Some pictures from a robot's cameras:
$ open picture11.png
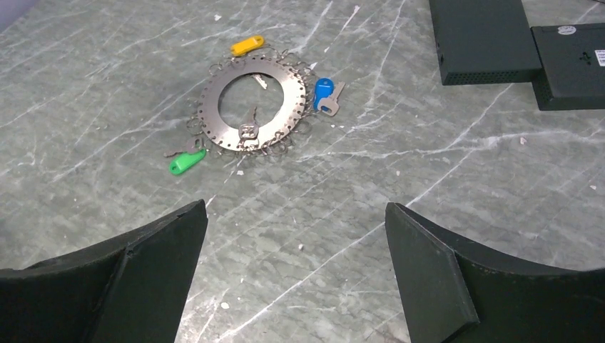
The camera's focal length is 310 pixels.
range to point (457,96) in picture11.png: 36.4 centimetres
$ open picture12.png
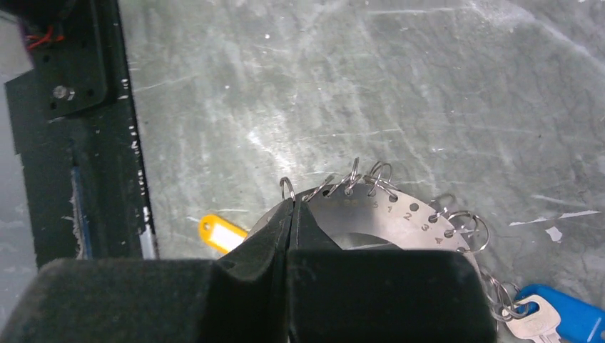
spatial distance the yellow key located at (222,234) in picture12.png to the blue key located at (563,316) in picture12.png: 20.1 centimetres
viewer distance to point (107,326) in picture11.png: 7.5 centimetres
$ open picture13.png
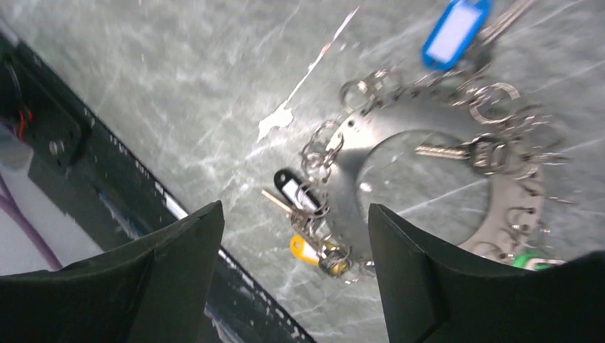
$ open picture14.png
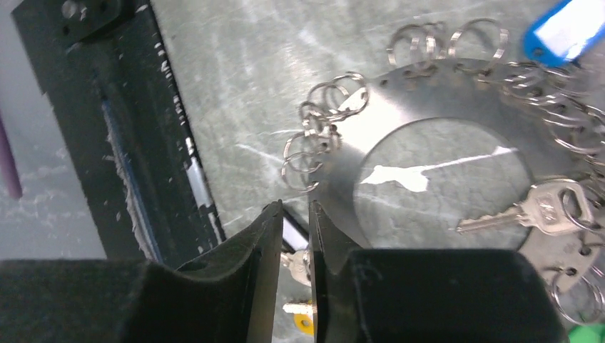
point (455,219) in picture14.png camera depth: 15.8 centimetres
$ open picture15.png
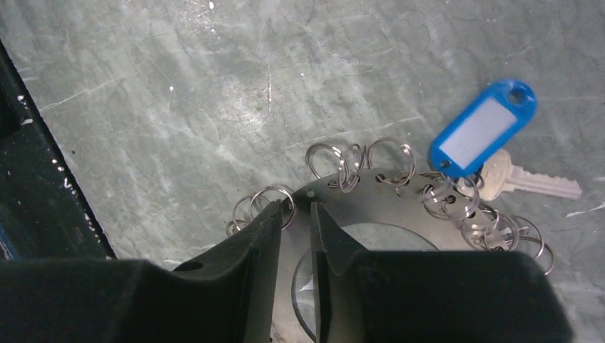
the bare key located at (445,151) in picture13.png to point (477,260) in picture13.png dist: 13.6 centimetres
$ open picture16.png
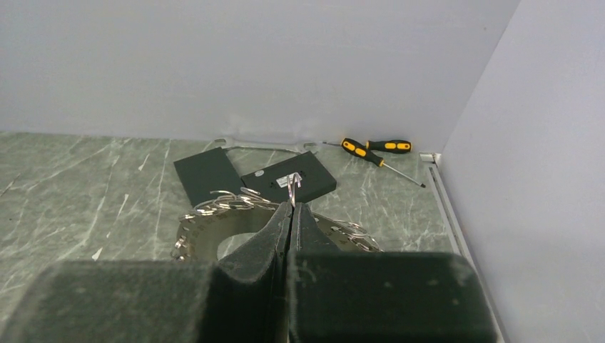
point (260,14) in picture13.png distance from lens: 21.8 centimetres
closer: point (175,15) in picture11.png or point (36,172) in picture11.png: point (36,172) in picture11.png
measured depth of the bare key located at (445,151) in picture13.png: 19.6 centimetres
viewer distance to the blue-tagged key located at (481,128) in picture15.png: 12.8 centimetres
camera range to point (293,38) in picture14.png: 16.9 centimetres
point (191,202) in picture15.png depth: 16.9 centimetres
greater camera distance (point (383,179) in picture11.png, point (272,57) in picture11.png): point (272,57) in picture11.png
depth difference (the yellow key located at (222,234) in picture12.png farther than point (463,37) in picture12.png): 3.9 centimetres
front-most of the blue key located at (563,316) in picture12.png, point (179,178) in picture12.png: the blue key located at (563,316) in picture12.png
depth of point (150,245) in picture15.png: 17.9 centimetres
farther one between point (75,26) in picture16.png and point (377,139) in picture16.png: point (377,139) in picture16.png
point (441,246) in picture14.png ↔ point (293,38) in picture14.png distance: 13.7 centimetres
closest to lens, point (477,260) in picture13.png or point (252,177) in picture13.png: point (477,260) in picture13.png
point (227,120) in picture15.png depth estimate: 15.5 centimetres
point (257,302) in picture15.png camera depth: 8.0 centimetres
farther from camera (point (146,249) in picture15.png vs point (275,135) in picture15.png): point (146,249) in picture15.png
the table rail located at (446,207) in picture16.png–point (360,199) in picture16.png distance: 17.9 centimetres
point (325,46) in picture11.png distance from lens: 41.7 centimetres
